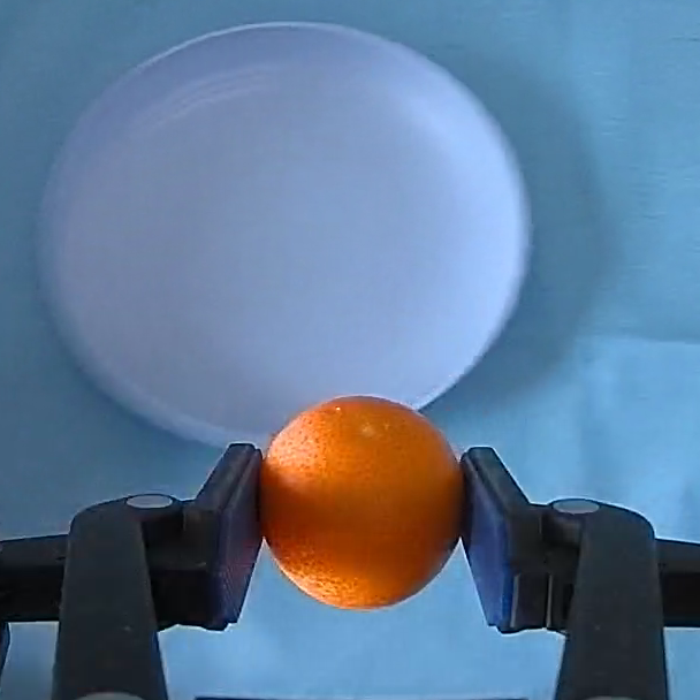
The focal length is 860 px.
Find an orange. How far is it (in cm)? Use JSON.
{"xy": [362, 485], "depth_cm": 12.5}
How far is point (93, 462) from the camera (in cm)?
31.3
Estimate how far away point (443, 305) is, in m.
0.34
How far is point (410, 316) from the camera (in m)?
0.34
